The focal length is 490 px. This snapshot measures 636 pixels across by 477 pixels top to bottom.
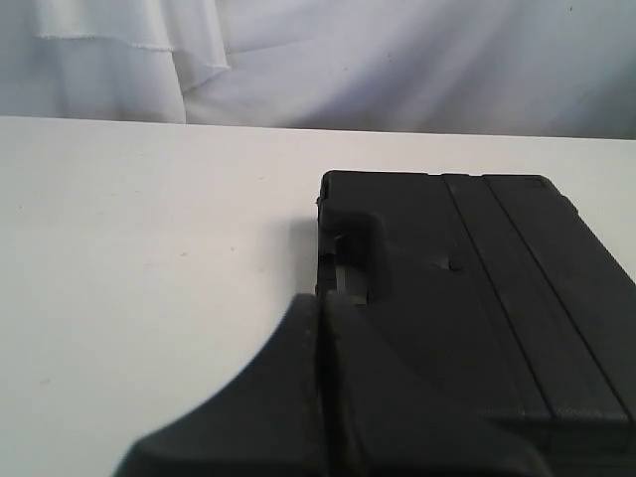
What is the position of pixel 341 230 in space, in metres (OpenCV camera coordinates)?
(0.020, 0.011, 0.397)

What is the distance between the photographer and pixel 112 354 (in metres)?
0.341

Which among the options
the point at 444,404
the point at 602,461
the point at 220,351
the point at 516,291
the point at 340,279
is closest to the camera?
the point at 444,404

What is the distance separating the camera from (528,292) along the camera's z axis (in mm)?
320

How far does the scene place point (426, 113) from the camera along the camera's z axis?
2.884 ft

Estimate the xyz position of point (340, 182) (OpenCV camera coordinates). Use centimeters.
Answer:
(2.2, -3.1, 43.9)

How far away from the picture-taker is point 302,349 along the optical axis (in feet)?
0.289

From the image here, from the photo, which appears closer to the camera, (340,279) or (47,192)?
(340,279)

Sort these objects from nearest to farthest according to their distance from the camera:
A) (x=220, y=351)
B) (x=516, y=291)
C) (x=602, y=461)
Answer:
(x=602, y=461) → (x=516, y=291) → (x=220, y=351)

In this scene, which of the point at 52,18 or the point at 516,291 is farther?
the point at 52,18

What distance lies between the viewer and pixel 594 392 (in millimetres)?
255

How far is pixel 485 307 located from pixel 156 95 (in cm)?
69.5

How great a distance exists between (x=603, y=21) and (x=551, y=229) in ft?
1.902

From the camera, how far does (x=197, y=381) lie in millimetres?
323

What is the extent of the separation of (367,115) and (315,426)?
846 mm

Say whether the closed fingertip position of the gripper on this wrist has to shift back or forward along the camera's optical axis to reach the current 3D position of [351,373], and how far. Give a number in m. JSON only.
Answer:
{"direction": "back", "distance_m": 0.040}

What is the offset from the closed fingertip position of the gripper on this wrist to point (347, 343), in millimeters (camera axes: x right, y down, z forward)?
(4, -8, -29)

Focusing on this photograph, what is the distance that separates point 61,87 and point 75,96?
2.5 centimetres

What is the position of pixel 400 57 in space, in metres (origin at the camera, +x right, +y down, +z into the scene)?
(0.142, -0.267, 0.823)

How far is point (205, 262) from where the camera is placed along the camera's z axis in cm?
42.8

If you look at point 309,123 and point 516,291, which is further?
point 309,123

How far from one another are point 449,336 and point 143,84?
71.3 cm

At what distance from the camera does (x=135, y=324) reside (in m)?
0.365

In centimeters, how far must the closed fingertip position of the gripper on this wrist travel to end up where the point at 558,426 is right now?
18.5

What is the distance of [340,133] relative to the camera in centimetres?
67.5

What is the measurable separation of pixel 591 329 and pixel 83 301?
357 mm

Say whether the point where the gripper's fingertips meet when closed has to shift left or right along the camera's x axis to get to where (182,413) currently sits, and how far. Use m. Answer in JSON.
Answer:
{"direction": "left", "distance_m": 0.084}
